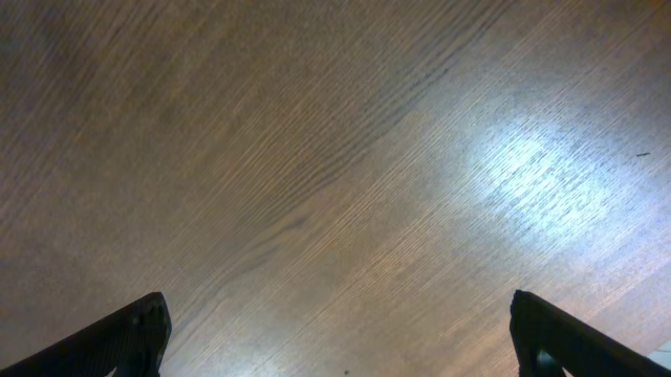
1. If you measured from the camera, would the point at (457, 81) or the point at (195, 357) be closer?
point at (457, 81)
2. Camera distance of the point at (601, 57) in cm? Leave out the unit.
24.9
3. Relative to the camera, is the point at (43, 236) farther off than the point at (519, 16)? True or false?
true
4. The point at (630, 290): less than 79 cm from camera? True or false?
true
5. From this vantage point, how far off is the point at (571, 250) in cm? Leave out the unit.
30.5
